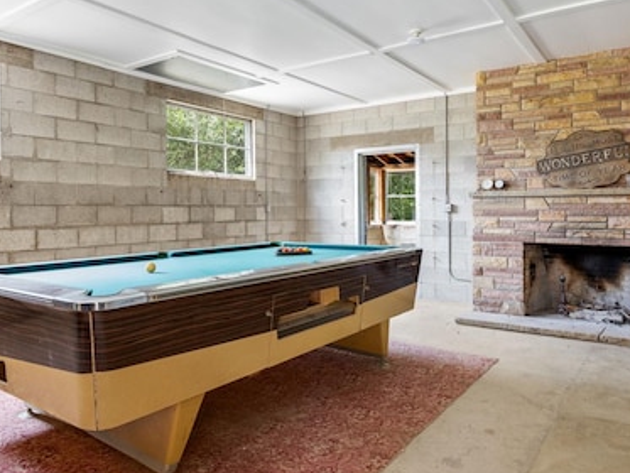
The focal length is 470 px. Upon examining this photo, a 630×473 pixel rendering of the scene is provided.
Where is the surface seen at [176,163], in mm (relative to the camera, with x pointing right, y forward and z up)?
(-1542, 5199, 819)

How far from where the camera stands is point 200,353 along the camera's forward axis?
6.20 ft

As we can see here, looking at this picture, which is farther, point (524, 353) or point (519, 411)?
point (524, 353)

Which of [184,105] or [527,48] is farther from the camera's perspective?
[184,105]

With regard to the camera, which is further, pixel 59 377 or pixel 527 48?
pixel 527 48

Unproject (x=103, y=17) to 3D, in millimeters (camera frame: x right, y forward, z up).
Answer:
(-1510, 3312, 1563)

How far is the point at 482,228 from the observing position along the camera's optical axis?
494cm

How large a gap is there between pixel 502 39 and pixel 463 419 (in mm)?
3016

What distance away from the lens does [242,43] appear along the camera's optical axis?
12.8 ft

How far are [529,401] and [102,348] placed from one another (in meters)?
2.42

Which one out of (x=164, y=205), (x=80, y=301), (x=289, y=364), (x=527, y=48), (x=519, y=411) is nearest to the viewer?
(x=80, y=301)

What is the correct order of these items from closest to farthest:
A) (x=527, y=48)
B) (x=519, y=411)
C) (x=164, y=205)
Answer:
(x=519, y=411) < (x=527, y=48) < (x=164, y=205)

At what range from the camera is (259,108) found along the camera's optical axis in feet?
20.5

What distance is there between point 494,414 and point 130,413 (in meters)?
1.94

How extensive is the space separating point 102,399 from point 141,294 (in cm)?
37

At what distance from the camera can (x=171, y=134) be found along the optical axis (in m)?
5.14

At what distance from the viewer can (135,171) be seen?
4.66 meters

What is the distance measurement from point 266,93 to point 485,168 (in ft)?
8.61

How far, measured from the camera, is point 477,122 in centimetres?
495

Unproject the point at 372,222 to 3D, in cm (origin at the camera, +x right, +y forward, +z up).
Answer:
(91, 767, 24)

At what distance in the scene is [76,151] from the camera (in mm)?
4156

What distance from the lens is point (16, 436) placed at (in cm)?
233

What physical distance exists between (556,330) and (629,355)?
0.60 m
